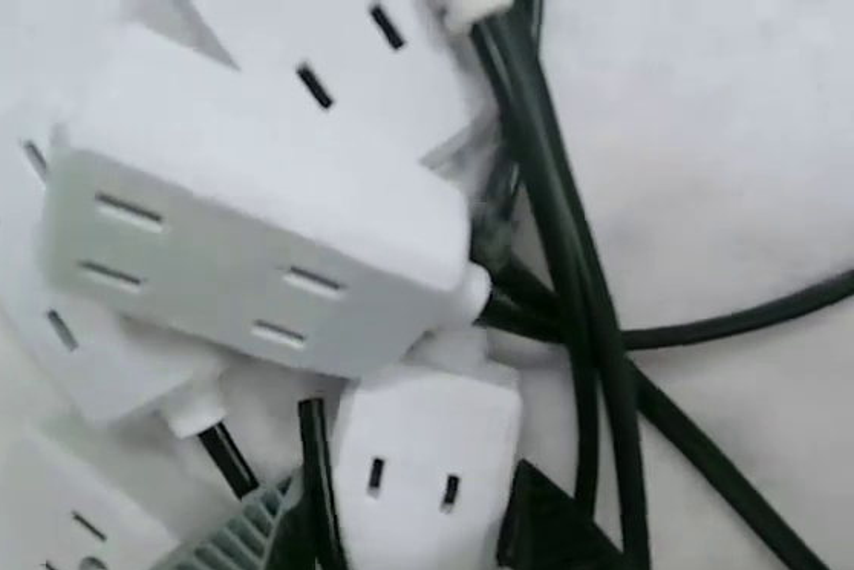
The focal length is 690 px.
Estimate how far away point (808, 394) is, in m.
0.099
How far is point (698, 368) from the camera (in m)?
0.100
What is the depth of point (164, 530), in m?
0.113
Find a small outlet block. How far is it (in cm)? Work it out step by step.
Location: (418, 537)
Opposite edges: (337, 514), (504, 514)
Span in the image = 504 - 337 = 167 px
True span ~ 2.6 cm
Depth = focal length * true span / span in the image = 690 * 2.6 / 167 = 10.7 cm
